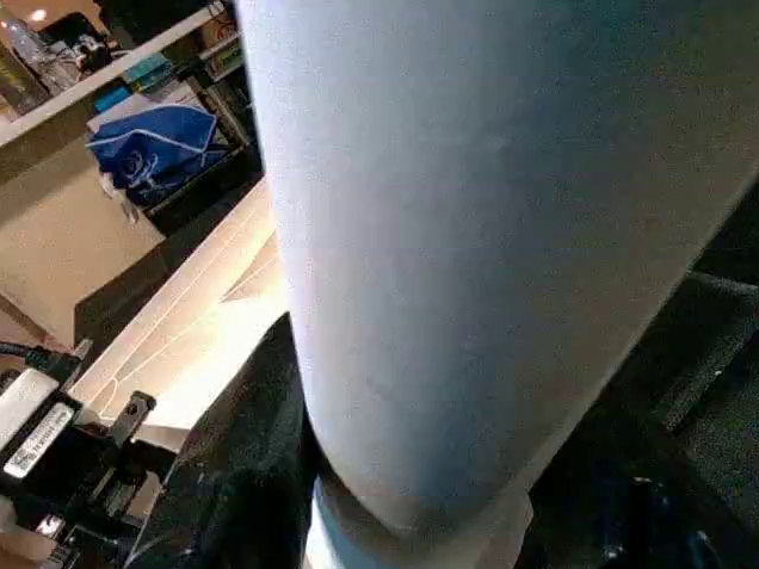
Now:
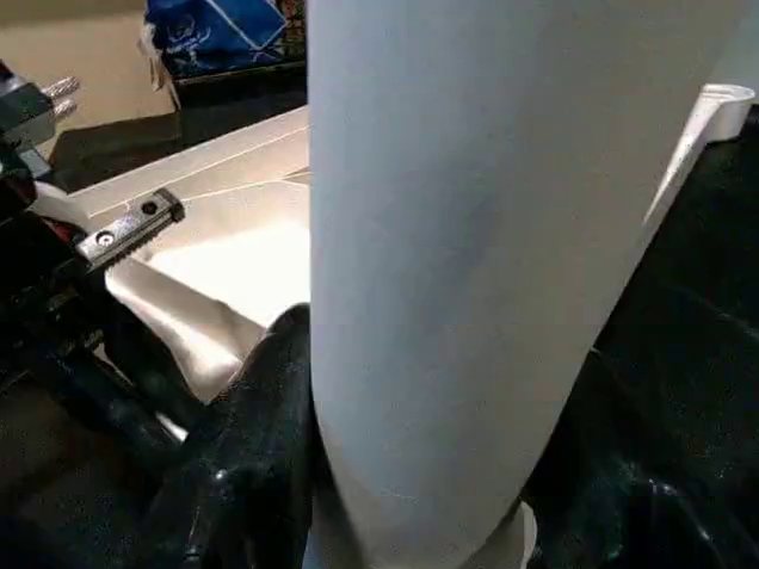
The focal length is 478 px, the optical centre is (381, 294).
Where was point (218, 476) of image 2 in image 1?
on the gripper
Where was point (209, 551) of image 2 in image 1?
on the gripper
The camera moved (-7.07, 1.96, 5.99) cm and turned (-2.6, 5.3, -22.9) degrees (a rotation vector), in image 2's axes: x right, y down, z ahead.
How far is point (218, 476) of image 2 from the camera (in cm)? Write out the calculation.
In image 1: it moves with the camera, so can't triangulate
Estimated depth ≈ 5.5 cm
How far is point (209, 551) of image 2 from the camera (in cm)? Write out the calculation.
In image 1: it moves with the camera, so can't triangulate
Estimated depth ≈ 4.9 cm
